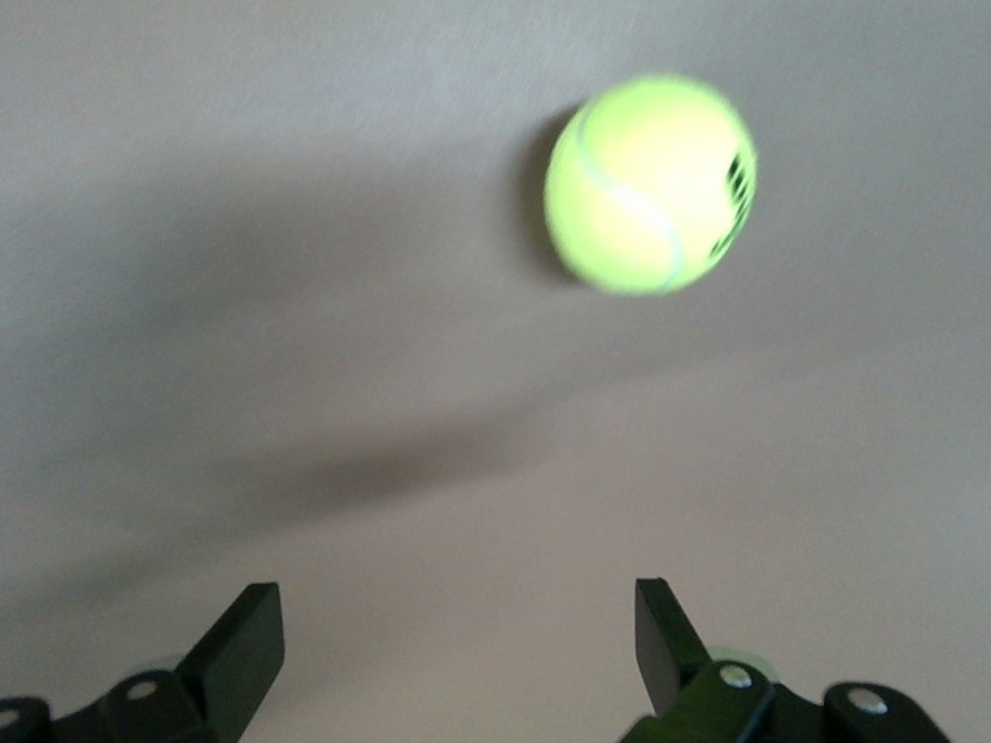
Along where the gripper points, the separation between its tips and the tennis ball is 25 millimeters.
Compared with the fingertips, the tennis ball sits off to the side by 56 millimeters right.
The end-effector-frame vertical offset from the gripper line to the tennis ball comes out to 113 millimeters up.
